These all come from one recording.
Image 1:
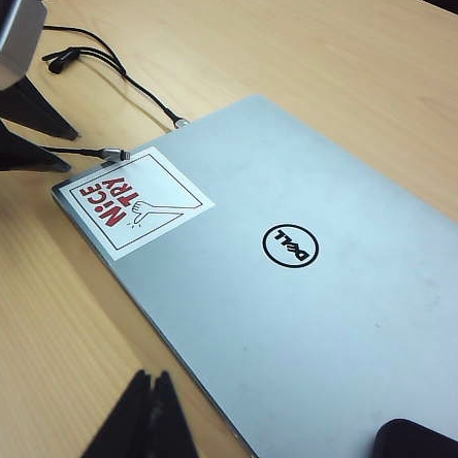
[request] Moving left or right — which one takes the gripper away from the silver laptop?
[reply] left
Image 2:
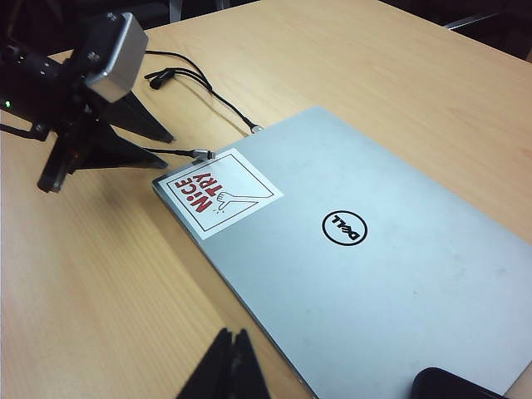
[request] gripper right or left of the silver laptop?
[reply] left
